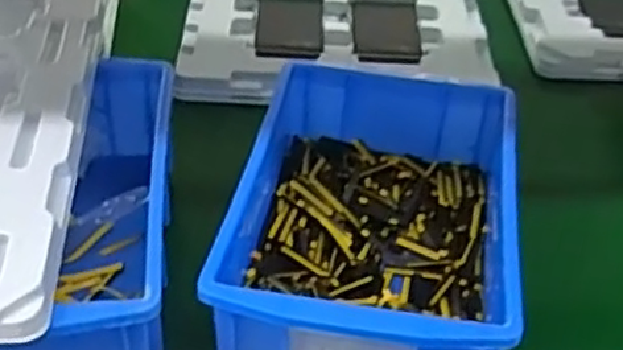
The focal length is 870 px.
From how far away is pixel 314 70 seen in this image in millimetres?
508

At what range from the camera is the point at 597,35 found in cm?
65.6

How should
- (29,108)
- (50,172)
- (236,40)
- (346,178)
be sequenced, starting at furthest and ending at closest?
(236,40) → (346,178) → (29,108) → (50,172)

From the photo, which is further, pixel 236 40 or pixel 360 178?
pixel 236 40

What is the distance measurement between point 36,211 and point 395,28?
0.358 meters

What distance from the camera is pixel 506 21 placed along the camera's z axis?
69.8 cm

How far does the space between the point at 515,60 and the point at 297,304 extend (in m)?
0.367

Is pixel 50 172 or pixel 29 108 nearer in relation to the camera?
pixel 50 172

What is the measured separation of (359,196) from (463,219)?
2.32 inches

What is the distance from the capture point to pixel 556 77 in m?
0.628

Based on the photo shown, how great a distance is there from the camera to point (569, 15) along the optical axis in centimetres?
67.8

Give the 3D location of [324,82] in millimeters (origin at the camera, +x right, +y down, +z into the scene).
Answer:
(8, -54, 511)

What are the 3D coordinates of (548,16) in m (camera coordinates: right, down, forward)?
(0.184, -0.123, 0.673)

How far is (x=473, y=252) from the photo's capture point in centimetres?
45.7

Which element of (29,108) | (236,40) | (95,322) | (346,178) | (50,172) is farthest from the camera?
(236,40)

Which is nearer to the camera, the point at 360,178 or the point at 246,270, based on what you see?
the point at 246,270

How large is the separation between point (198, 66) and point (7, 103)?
17.7 cm

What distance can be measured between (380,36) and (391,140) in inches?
5.58

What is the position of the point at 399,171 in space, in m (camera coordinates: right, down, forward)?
(0.051, -0.002, 0.501)

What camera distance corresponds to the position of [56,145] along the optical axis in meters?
0.405

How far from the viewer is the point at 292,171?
19.28 inches

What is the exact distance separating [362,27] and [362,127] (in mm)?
150

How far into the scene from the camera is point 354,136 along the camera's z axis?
1.730 feet
